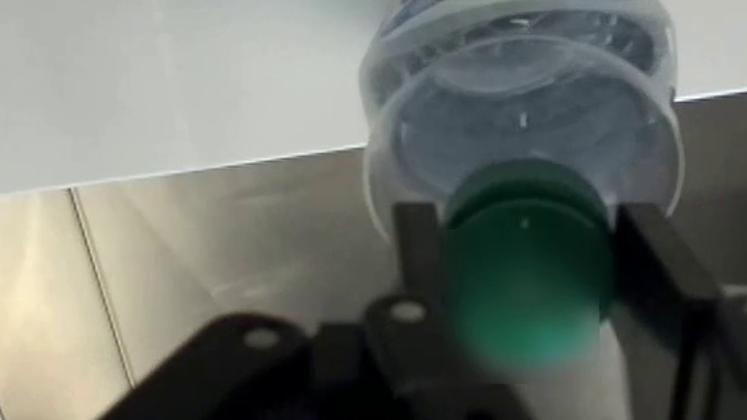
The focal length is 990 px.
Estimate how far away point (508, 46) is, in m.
0.209
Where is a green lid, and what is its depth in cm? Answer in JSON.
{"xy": [532, 270], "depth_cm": 16.1}
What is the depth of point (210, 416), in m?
0.104
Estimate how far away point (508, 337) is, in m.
0.163
